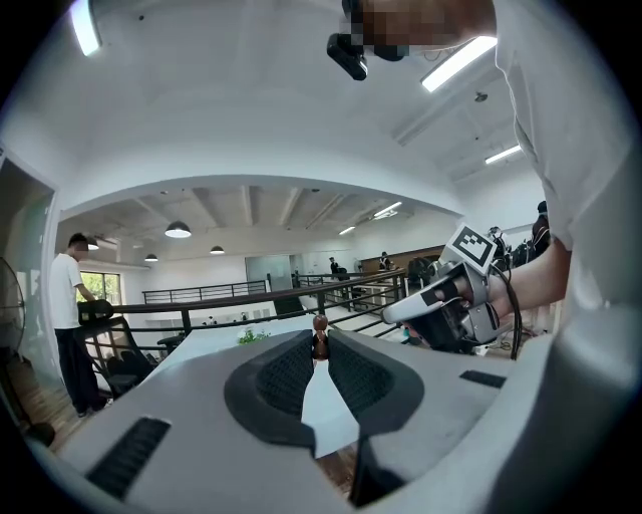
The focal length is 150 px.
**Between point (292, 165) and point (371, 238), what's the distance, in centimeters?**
565.4 centimeters

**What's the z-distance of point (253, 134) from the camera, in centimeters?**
147.8 centimeters

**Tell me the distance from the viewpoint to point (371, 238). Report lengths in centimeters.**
661.0 centimeters

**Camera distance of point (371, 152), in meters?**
2.220 meters

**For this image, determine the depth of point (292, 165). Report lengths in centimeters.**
160.5 centimeters

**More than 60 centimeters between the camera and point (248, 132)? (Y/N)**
Y

